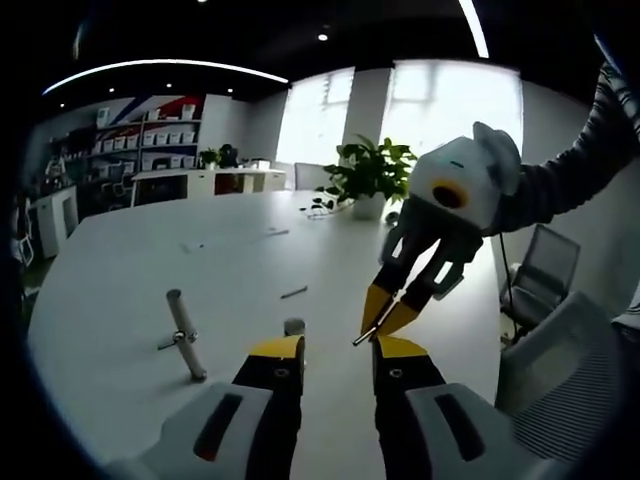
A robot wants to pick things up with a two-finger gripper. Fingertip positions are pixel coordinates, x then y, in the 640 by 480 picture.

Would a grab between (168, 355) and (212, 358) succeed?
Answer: Yes

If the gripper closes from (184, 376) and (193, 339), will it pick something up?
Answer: Yes

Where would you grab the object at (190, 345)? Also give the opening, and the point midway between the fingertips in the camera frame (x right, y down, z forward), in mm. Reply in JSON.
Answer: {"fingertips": [[187, 371], [191, 344]], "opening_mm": 33, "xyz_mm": [-132, 103, 140]}

